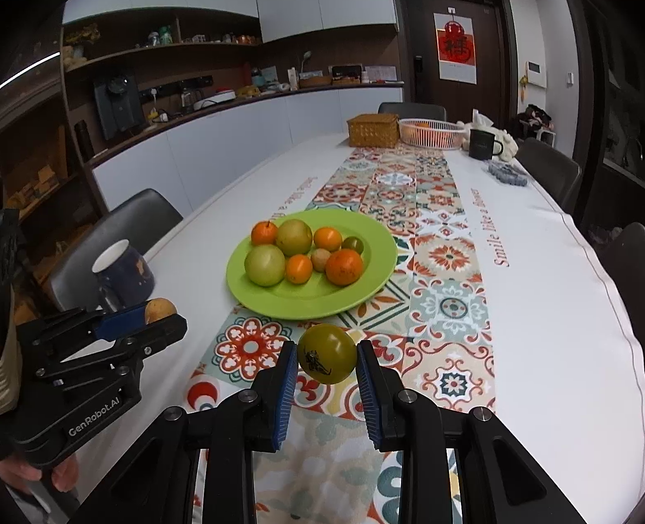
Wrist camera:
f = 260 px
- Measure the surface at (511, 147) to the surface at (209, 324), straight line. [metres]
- The surface at (511, 147) and the surface at (209, 324) sit about 1.037 m from each other.
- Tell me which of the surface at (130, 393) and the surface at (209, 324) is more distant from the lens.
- Ranking the surface at (130, 393) and the surface at (209, 324) by depth, the farther comes out as the surface at (209, 324).
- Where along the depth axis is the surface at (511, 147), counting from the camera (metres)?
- The camera sees the surface at (511, 147) at a depth of 0.670 m.
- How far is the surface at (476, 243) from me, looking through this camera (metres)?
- The depth at the surface at (476, 243) is 0.333 m.
